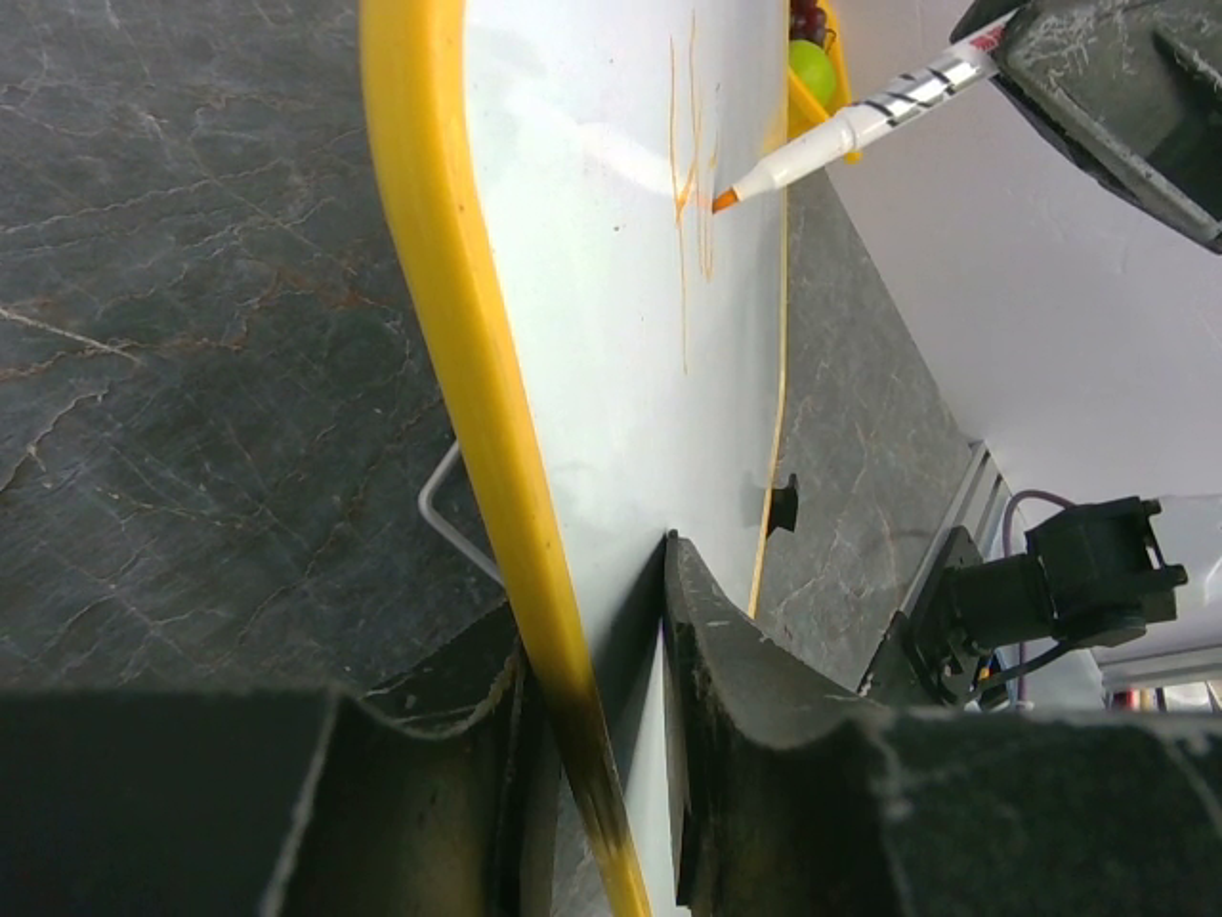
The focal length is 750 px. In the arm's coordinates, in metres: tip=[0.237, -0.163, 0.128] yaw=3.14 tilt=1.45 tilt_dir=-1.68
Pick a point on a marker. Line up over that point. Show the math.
Marker: at (965, 65)
Spot straight below the gripper: (611, 558)
Offset right in the image ~ 0.034 m
Offset up in the image ~ 0.104 m
Image right, in the arm's axes = (cos(yaw), sin(yaw)) = (cos(3.14), sin(3.14)) = (-1.000, 0.002)
Image up, in the arm's axes = (-sin(yaw), cos(yaw)) = (-0.002, -1.000)
Move = offset right * image right + offset up * image up = 0.034 * (-1.000, 0.002) + 0.104 * (-0.002, -1.000) = (-0.034, -0.104) m
Goal = tip + move = (0.237, -0.163) + (-0.034, -0.104) = (0.203, -0.267) m
Distance to move = sqrt((-0.034)**2 + (-0.104)**2) = 0.109 m
Lined up before moving (within 0.02 m)? 0.109 >= 0.02, so no
